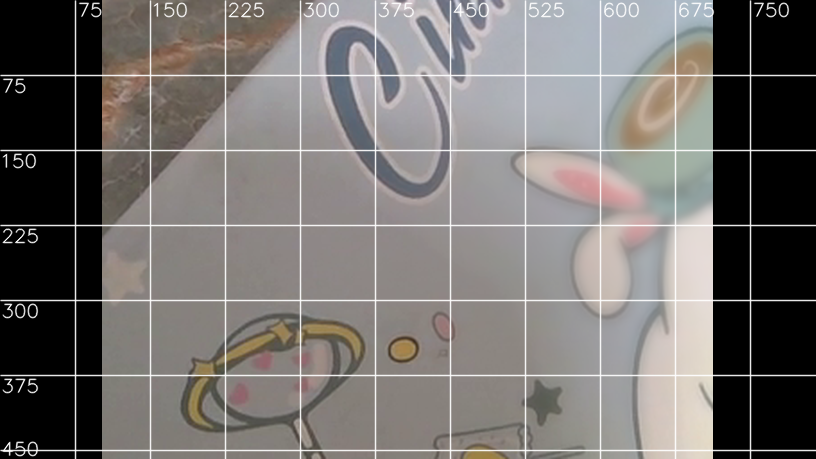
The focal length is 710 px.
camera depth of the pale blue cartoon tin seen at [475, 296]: 92 millimeters
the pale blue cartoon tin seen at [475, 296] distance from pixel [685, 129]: 43 millimeters
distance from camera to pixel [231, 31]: 162 millimeters
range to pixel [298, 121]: 85 millimeters
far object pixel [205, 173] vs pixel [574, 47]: pixel [574, 47]
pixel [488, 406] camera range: 92 millimeters
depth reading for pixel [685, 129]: 110 millimeters
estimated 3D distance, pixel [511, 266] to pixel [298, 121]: 34 millimeters
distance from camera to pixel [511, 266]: 95 millimeters
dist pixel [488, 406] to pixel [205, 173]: 46 millimeters
